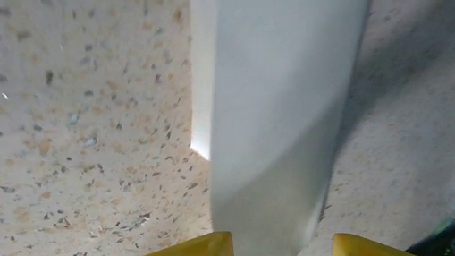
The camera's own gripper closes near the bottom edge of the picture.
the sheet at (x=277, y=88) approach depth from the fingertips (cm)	9.3
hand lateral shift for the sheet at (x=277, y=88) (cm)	left 0.3
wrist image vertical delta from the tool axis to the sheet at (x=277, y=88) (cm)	up 1.0
